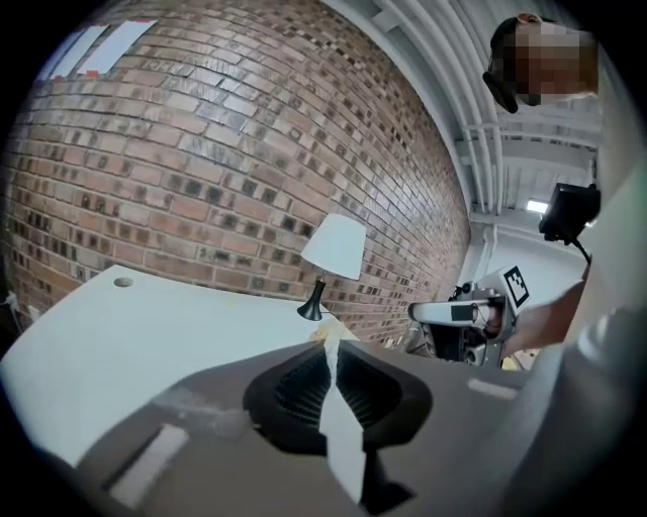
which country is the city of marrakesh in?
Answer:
morocco
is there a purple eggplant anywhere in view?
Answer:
no, i don't see one
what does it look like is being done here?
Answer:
someone seems to be using handheld grippers to work around a lamp on a desk, though the exact goal isn't clear.
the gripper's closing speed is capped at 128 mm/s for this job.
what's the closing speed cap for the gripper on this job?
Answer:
it's capped at 128 mm/s.
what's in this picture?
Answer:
a fisheye view from a gripper shows a white desk with a small lamp on it against a brick wall, with a person and another handheld device off to the right.
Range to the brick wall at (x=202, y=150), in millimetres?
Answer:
Approximately 317 millimetres.
